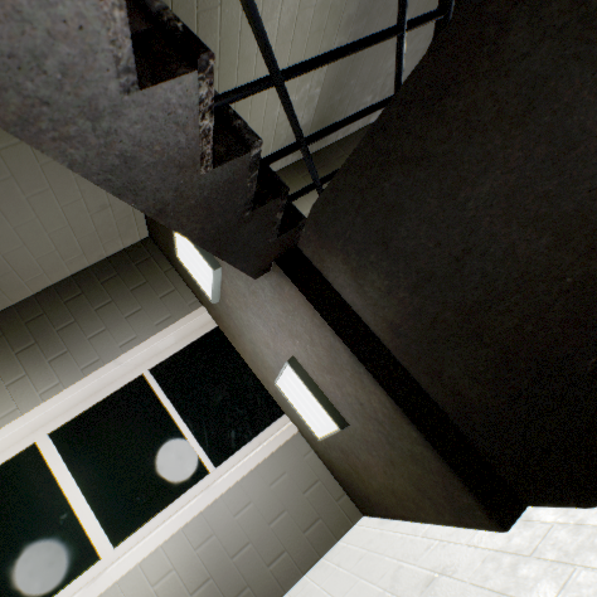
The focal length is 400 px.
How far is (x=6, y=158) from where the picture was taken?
2231 mm

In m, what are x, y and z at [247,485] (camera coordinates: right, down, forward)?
(-0.39, 1.40, 2.94)

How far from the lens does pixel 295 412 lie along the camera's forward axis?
2999mm

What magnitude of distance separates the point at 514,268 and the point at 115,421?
2.97 metres

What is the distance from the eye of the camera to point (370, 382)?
6.05 ft

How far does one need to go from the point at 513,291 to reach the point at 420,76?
0.80 m

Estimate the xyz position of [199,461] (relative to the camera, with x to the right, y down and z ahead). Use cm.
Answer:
(-79, 130, 310)

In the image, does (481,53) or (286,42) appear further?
(286,42)

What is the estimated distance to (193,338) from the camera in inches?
138

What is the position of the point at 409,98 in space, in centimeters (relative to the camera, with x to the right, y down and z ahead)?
(38, -70, 147)

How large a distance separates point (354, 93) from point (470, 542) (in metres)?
4.01

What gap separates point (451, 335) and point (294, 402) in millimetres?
1433

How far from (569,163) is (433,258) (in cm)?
48

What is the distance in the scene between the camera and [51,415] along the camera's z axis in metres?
2.91

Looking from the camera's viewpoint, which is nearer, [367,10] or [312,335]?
[312,335]

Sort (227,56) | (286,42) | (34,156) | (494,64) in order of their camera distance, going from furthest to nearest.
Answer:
1. (286,42)
2. (227,56)
3. (34,156)
4. (494,64)

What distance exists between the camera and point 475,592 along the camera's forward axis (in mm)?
1436

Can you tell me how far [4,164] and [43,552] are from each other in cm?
258

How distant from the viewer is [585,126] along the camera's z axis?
1239 millimetres

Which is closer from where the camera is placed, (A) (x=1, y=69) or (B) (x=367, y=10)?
(A) (x=1, y=69)

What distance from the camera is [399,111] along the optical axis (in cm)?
150

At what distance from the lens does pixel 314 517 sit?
294 centimetres

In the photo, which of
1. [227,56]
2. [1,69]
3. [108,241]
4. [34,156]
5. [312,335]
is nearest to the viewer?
[1,69]
